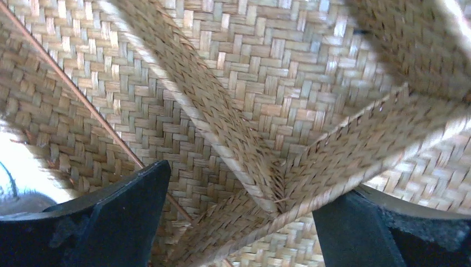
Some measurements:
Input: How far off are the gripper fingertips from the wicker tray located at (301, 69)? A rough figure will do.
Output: 69mm
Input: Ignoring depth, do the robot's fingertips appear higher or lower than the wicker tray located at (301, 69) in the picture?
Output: lower
